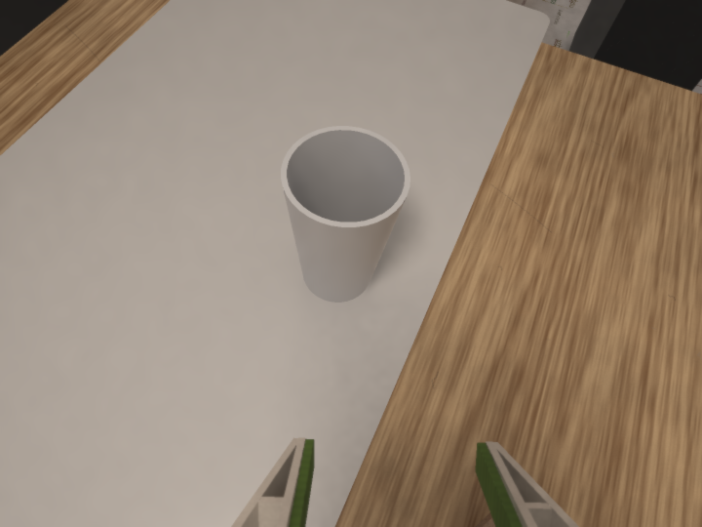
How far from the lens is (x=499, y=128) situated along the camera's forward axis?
1.437 feet

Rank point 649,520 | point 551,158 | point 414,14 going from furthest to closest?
point 414,14, point 551,158, point 649,520

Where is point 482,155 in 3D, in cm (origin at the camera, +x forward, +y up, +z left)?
(42.1, 8.6, -10.5)

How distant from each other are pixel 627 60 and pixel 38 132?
1.153 meters

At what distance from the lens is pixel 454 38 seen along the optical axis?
0.493 m

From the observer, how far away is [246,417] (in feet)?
1.005

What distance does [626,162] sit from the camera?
0.429 meters

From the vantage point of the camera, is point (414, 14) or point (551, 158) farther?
point (414, 14)

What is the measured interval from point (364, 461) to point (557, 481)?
111 millimetres

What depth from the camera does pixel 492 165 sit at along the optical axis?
41.8 cm

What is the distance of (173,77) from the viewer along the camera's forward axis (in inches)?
17.40

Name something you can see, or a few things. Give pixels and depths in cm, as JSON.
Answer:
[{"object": "cup", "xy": [342, 192], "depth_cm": 32.5}]

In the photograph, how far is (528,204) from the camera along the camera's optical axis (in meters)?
0.400

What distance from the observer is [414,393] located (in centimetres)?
32.1

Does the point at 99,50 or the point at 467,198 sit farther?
the point at 99,50

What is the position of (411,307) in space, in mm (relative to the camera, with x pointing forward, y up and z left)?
(349, -29, -40)

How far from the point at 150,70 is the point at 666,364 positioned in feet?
1.469

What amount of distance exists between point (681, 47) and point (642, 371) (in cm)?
100.7
